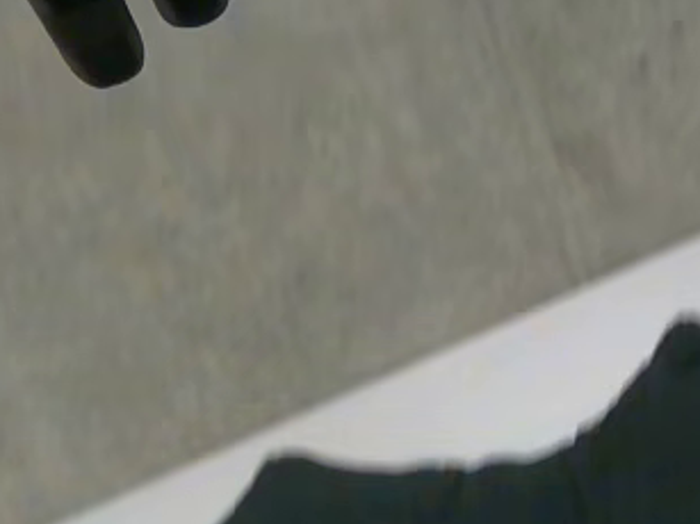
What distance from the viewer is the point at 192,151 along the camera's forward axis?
0.645 m

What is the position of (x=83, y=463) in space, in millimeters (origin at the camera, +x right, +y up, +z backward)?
(-196, -151, -688)

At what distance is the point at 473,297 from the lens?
0.705 metres

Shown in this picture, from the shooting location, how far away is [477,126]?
67.3cm

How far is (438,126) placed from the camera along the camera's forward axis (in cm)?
66.8

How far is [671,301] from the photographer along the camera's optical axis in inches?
24.64

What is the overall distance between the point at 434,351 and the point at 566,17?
0.910ft

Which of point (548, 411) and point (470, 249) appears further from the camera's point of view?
point (470, 249)

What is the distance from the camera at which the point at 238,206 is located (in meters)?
0.660

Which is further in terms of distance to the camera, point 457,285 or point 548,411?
point 457,285

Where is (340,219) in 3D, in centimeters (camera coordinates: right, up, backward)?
(-0.5, 3.1, -67.3)

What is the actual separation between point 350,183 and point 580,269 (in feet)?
0.664

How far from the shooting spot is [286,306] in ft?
2.241

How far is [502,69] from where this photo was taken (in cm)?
66.5

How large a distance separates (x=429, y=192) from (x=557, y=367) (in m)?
0.168

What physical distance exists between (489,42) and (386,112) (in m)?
0.093

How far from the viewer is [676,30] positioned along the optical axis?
0.677 meters

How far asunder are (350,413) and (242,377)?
8.7 cm

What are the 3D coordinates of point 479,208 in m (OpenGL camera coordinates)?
(0.101, 0.041, -0.688)

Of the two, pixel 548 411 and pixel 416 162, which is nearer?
pixel 548 411

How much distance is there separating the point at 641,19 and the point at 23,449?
1.849 feet
